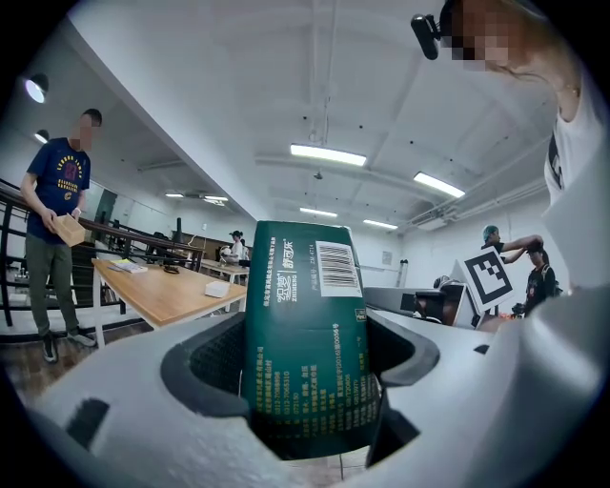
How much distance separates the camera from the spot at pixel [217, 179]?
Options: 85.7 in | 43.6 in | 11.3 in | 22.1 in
85.7 in

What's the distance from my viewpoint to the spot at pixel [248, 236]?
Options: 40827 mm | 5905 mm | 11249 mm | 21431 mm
5905 mm

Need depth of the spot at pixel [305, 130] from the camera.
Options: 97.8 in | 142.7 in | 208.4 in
97.8 in

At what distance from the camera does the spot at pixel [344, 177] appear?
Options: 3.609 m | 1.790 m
3.609 m

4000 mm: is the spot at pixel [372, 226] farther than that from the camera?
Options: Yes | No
Yes

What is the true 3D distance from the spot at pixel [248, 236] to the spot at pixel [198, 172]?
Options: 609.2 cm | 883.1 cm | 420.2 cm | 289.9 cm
420.2 cm

